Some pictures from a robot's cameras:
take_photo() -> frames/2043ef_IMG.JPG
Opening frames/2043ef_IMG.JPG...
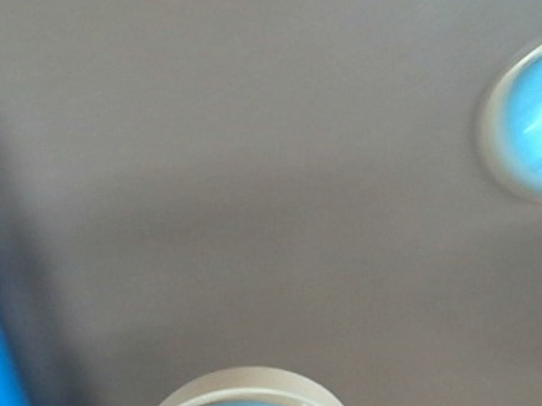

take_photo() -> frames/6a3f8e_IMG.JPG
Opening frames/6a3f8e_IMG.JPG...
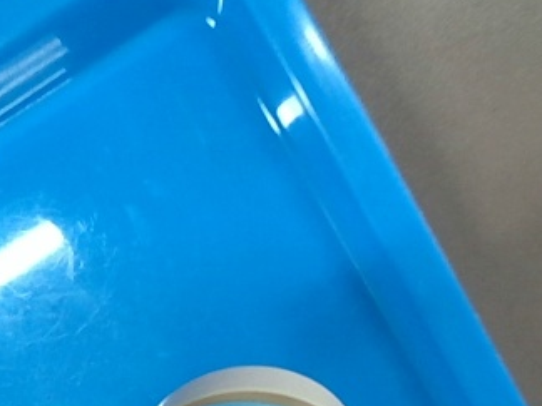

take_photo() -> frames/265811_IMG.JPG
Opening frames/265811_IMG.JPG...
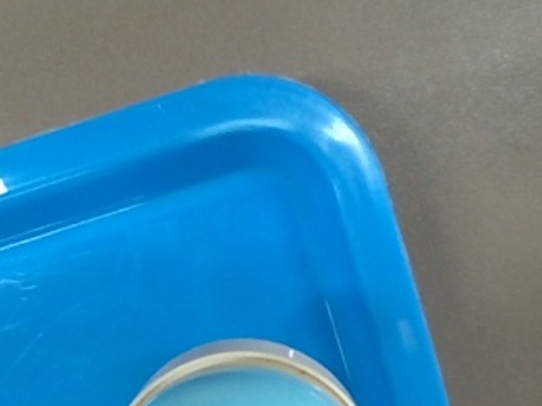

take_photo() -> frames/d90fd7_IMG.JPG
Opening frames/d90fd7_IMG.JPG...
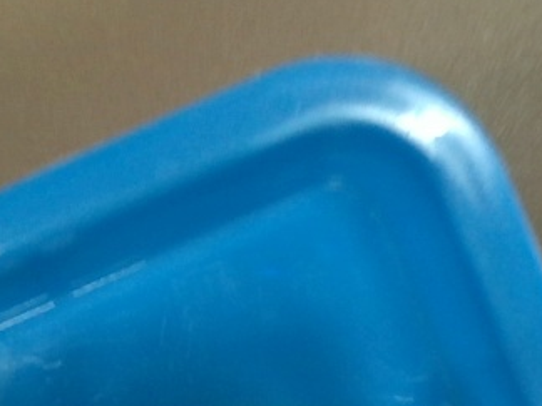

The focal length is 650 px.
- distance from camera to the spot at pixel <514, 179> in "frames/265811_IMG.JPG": 20.2 centimeters
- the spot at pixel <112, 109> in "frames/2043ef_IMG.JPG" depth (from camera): 29.4 centimeters
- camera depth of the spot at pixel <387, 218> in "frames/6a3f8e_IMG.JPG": 18.7 centimeters
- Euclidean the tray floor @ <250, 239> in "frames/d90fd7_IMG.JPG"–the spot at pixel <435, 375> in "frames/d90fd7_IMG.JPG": 5.8 centimeters
